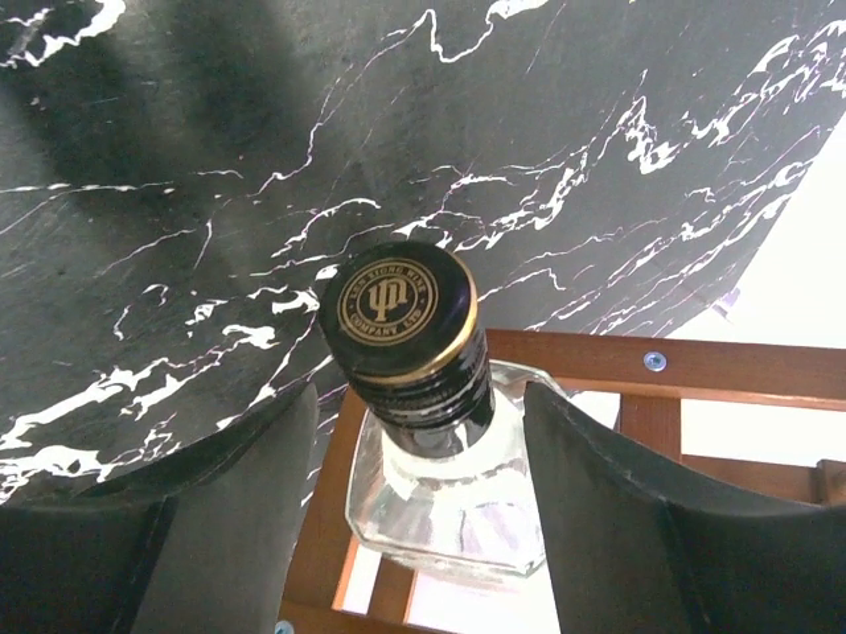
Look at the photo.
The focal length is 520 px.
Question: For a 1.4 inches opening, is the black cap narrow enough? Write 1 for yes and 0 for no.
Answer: 1

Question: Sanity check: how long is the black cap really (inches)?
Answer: 1.5 inches

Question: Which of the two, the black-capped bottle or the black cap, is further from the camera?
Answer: The black-capped bottle

